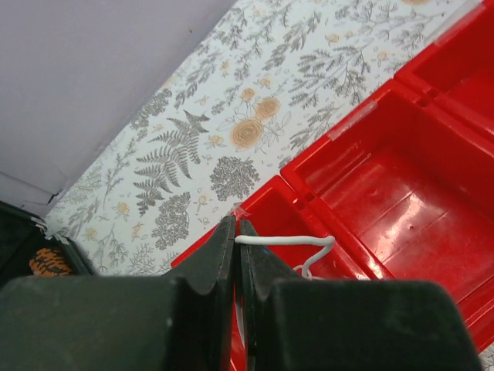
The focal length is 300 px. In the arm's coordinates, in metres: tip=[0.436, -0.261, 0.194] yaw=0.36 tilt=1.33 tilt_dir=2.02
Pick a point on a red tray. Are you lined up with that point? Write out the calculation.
Red tray: pixel (400, 171)
Going straight down, the gripper lands at: (301, 274)
Gap right in the picture ≈ 0.103 m
Gap up in the picture ≈ 0.088 m
Picture right, in the arm's axes = (cos(yaw), sin(yaw)) = (cos(0.36), sin(0.36)) = (0.936, 0.352)
Picture up, in the arm's axes = (-sin(yaw), cos(yaw)) = (-0.352, 0.936)
Move = gap right · picture right + gap up · picture up = 0.103 · (0.936, 0.352) + 0.088 · (-0.352, 0.936) = (0.065, 0.119) m
Goal = tip + move = (0.436, -0.261) + (0.065, 0.119) = (0.501, -0.142) m
Distance to move = √(0.065² + 0.119²) = 0.136 m
Lined up (within 0.02 m)? 0.136 ≥ 0.02, so no
